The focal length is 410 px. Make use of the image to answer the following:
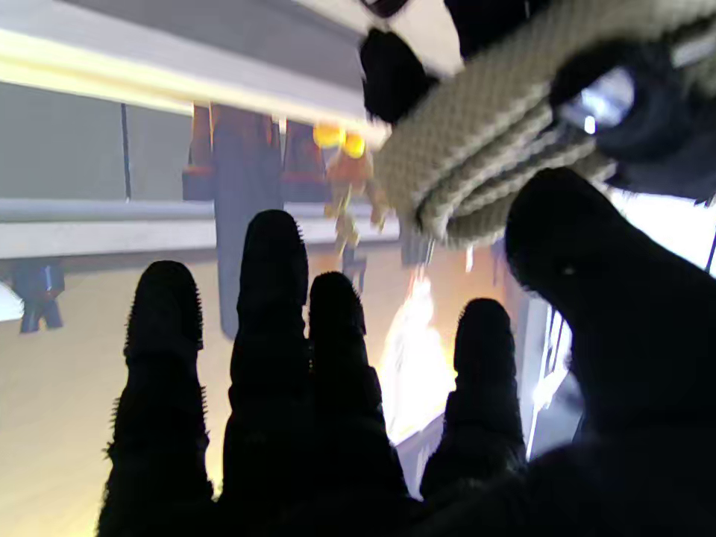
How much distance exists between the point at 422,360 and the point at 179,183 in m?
0.528

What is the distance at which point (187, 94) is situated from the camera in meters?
0.390

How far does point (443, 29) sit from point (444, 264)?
0.392 meters

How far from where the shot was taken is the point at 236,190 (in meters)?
0.437

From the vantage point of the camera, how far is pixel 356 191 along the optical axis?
0.579 metres

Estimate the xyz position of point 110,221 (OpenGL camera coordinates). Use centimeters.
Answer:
(-21.8, 4.1, -34.7)

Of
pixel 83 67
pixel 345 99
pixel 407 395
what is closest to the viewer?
pixel 83 67

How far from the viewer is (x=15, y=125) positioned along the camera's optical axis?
0.294m

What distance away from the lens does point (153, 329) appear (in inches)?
4.07

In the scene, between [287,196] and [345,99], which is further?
[345,99]

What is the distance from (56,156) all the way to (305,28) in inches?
12.55

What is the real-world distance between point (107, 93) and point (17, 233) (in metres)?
0.138

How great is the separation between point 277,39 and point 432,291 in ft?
1.578

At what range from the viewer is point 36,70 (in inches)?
11.87

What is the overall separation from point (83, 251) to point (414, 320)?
516 mm

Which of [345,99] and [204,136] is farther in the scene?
[345,99]

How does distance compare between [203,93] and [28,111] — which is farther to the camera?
[203,93]

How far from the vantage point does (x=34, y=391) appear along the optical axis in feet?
1.034

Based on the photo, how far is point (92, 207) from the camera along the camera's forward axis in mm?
336

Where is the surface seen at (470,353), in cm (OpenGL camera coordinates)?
(3.4, -2.6, -12.7)

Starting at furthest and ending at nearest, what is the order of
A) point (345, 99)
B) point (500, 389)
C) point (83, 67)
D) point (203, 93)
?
point (345, 99), point (203, 93), point (83, 67), point (500, 389)

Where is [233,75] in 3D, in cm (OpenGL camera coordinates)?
(-13.2, 20.5, -42.5)

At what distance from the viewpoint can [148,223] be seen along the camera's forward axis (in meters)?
0.371
